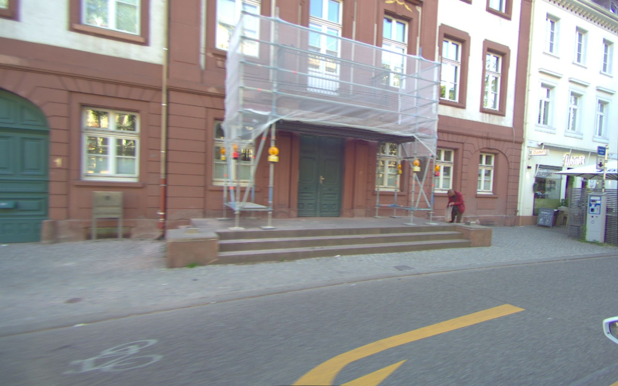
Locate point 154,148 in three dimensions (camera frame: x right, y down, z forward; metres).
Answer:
(-3.87, -1.11, 7.85)

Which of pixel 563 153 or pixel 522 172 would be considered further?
pixel 563 153

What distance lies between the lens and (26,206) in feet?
23.0

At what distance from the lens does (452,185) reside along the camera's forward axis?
12608 mm

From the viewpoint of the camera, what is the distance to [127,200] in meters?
7.66

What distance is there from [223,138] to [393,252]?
5.23 metres

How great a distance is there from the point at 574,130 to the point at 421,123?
12.4 meters

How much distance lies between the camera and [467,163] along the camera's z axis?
12803mm

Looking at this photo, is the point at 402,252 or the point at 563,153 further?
the point at 563,153

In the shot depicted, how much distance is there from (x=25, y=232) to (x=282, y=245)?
572cm

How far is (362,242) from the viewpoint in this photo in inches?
299

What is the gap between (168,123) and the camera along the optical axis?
7.74 m

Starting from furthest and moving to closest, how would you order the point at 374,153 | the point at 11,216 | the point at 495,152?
the point at 495,152 > the point at 374,153 > the point at 11,216

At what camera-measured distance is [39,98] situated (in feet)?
22.3

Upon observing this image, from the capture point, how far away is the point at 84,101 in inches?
285

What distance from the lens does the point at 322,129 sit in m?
8.67

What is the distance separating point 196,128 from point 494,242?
29.7 ft

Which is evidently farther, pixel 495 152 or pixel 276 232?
pixel 495 152

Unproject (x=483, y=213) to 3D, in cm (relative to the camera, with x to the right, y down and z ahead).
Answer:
(724, 72, 1331)

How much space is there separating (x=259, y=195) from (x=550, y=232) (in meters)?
11.1

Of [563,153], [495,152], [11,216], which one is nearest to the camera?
[11,216]

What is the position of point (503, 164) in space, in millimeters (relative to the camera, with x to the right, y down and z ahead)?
(8338, -1275, 13782)

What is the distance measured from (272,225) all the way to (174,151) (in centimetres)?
314
